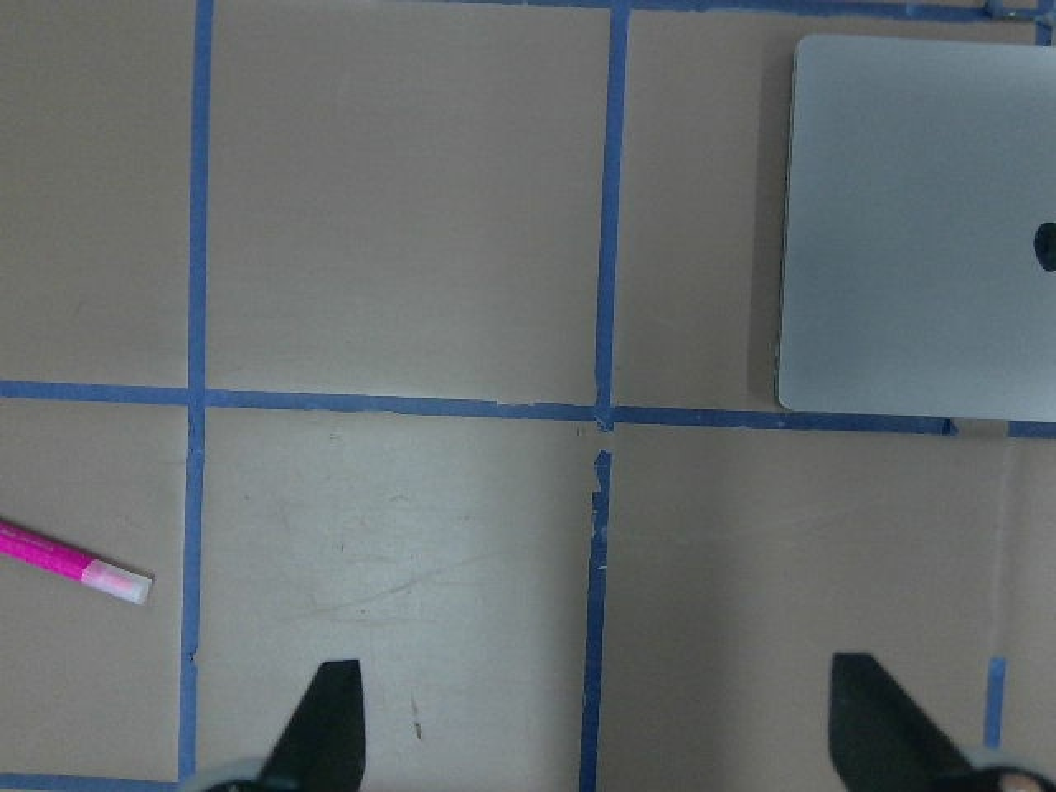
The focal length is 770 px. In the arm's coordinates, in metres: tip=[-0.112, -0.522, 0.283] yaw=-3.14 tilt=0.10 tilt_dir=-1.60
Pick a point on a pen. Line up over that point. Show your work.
Pen: at (20, 543)
Spot straight below the gripper: (556, 489)
Offset right in the picture ≈ -0.315 m
Offset up in the picture ≈ -0.025 m
Picture right, in the arm's axes = (cos(yaw), sin(yaw)) = (cos(-3.14), sin(-3.14)) = (-1.000, -0.002)
Picture up, in the arm's axes = (-sin(yaw), cos(yaw)) = (0.002, -1.000)
Move = offset right × picture right + offset up × picture up = -0.315 × (-1.000, -0.002) + (-0.025) × (0.002, -1.000) = (0.315, 0.026) m
Target = tip + move = (-0.112, -0.522) + (0.315, 0.026) = (0.203, -0.496) m
Distance to move = √(0.315² + 0.026²) = 0.316 m
Lined up to begin with (within 0.02 m)? 0.316 ≥ 0.02, so no
